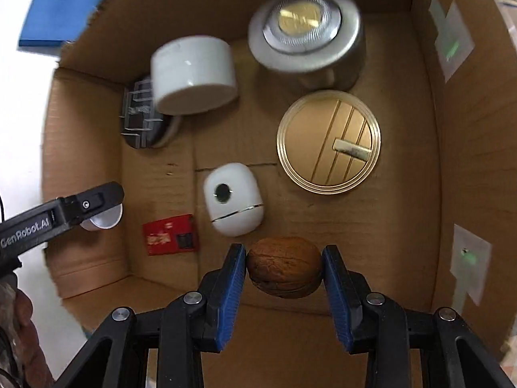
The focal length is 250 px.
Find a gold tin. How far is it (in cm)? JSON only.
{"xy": [328, 138], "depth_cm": 13.7}
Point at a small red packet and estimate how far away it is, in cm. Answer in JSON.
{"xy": [174, 234], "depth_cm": 20.3}
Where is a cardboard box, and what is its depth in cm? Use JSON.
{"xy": [459, 160], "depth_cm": 11.8}
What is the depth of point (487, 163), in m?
0.089
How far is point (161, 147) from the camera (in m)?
0.216
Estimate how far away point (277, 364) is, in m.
0.126
